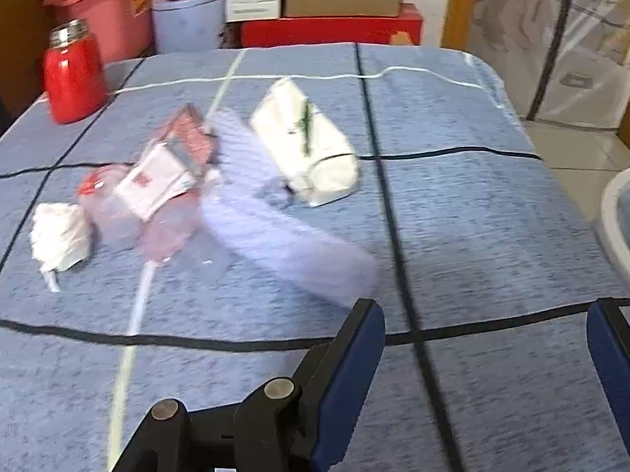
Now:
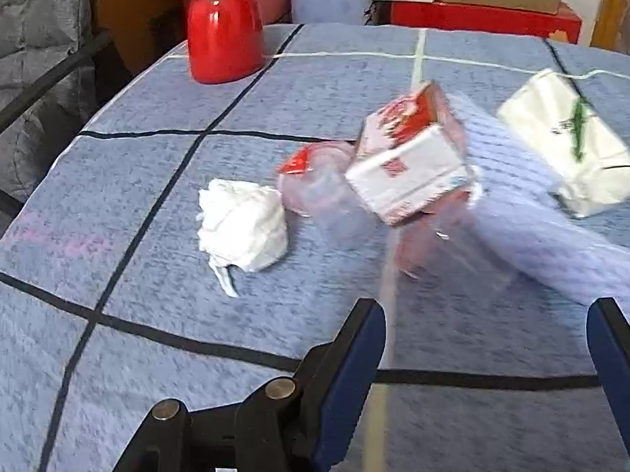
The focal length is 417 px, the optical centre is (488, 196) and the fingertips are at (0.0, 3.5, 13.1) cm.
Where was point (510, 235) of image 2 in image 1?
[224, 225]
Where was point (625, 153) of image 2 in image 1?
[344, 143]
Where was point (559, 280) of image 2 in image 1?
[260, 261]
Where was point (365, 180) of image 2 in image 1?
[127, 193]
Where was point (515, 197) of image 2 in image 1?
[235, 193]
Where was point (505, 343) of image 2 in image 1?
[217, 314]
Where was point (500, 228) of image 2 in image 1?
[217, 220]
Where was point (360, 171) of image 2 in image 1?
[123, 186]
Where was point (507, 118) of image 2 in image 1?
[256, 125]
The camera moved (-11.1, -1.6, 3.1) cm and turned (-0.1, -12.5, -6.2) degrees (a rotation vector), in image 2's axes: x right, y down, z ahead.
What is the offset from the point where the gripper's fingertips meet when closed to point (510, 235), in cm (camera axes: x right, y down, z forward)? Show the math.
Same point in image 1: (224, 225)
Lens distortion: too large to triangulate
Estimated depth ≈ 19.5 cm
Right of the camera = (x − centre x) × depth ÷ focal length = (510 − 488) × 19.5 ÷ 417 = 1.0 cm
Down from the camera = (y − centre y) × depth ÷ focal length = (235 − 196) × 19.5 ÷ 417 = 1.8 cm
Offset = (right, down, depth) − fingertips = (1.0, 1.8, 19.5) − (0.0, 3.5, 13.1) = (1.0, -1.7, 6.4) cm
Between the fingers? no
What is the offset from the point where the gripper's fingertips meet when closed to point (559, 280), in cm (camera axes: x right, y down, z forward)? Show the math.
Same point in image 1: (260, 261)
Lens distortion: too large to triangulate
Estimated depth ≈ 18.9 cm
Right of the camera = (x − centre x) × depth ÷ focal length = (559 − 488) × 18.9 ÷ 417 = 3.2 cm
Down from the camera = (y − centre y) × depth ÷ focal length = (280 − 196) × 18.9 ÷ 417 = 3.8 cm
Offset = (right, down, depth) − fingertips = (3.2, 3.8, 18.9) − (0.0, 3.5, 13.1) = (3.2, 0.3, 5.8) cm
Between the fingers? no
